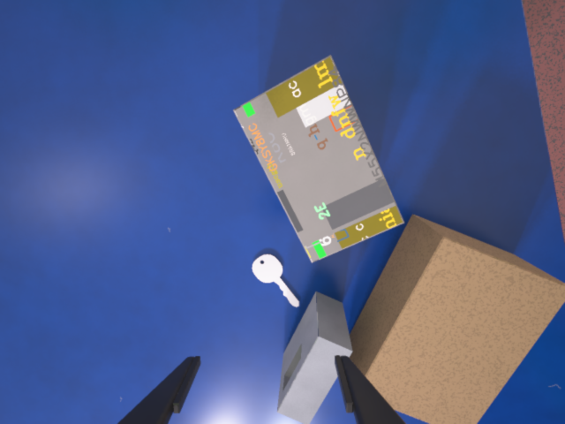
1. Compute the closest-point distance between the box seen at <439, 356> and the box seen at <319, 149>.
1.4 inches
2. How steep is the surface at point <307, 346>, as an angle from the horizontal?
89°
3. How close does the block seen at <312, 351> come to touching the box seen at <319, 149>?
2.5 inches
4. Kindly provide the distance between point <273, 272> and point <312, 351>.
3.0 inches
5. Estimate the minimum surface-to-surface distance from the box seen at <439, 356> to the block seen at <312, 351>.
0.7 inches
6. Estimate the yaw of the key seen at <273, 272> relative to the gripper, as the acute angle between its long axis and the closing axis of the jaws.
54°
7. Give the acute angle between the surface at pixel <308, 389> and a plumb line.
90°
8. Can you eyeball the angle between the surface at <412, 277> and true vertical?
0°
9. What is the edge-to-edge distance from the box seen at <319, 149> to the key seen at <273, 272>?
1.7 inches
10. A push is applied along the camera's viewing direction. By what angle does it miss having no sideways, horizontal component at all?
15°
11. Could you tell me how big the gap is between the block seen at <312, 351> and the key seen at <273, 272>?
0.3 inches
